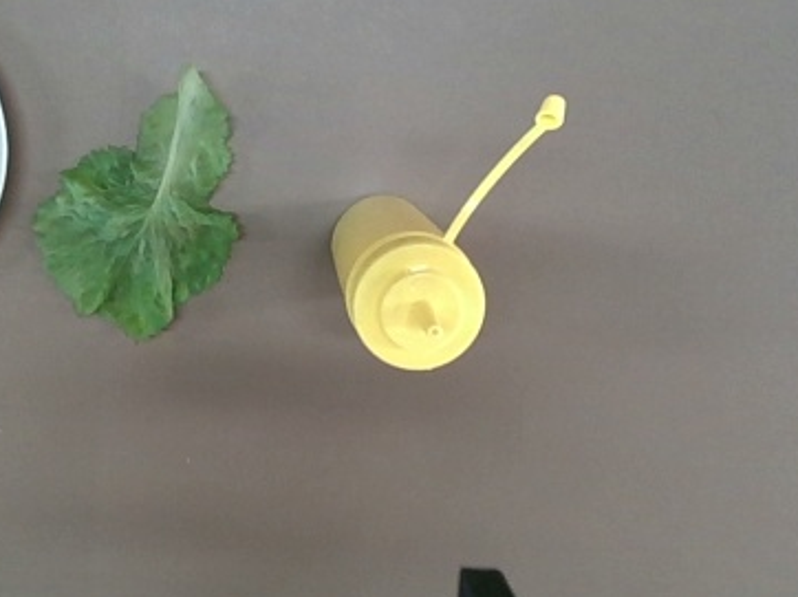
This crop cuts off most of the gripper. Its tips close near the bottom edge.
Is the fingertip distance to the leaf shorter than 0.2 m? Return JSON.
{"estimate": false}
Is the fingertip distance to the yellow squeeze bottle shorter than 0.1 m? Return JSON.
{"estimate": false}
